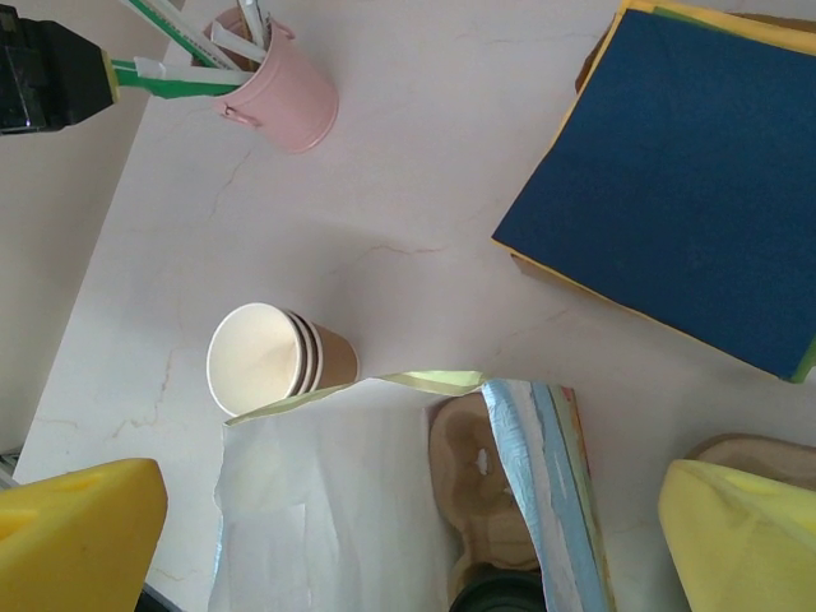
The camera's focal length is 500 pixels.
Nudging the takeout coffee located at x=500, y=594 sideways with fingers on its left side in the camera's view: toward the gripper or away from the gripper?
Away from the gripper
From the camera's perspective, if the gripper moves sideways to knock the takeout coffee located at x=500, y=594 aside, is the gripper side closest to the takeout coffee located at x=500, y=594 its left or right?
Right
